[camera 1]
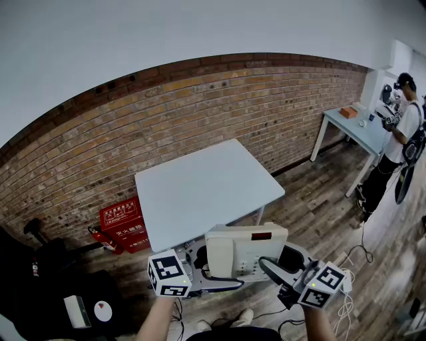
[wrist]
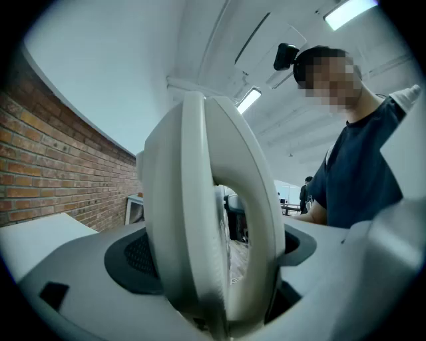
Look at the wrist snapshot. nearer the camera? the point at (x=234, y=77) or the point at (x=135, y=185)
The point at (x=234, y=77).
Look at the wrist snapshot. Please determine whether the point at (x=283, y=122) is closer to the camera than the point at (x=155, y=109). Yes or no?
No.
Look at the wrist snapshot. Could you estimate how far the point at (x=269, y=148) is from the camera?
3.9 m.
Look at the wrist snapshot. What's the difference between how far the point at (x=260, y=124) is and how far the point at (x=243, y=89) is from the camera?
1.6 m.
